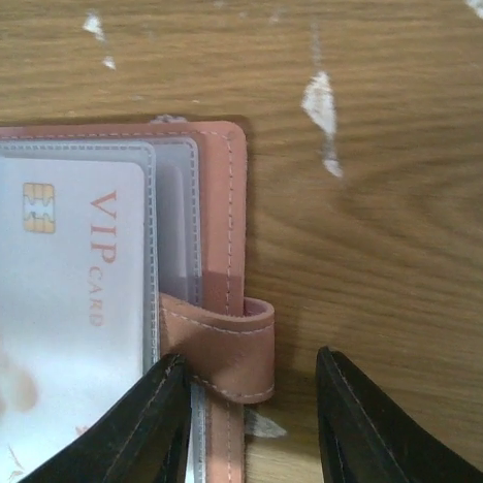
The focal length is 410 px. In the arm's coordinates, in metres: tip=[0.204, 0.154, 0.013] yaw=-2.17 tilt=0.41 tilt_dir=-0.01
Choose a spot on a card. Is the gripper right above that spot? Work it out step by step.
Card: pixel (49, 230)
Spot straight below the gripper: (253, 375)
Error right in the image ≈ -0.042 m
Error up in the image ≈ 0.035 m
Image right, in the arm's axes = (cos(yaw), sin(yaw)) = (cos(-2.17), sin(-2.17)) = (-0.564, -0.826)
Image up, in the arm's axes = (-sin(yaw), cos(yaw)) = (0.826, -0.564)
Move = error right · image right + error up · image up = -0.042 · (-0.564, -0.826) + 0.035 · (0.826, -0.564) = (0.053, 0.015) m
Target = tip + move = (0.204, 0.154) + (0.053, 0.015) = (0.257, 0.169) m
Distance to move = √(0.053² + 0.015²) = 0.055 m
Lined up (within 0.02 m)? 0.055 ≥ 0.02, so no
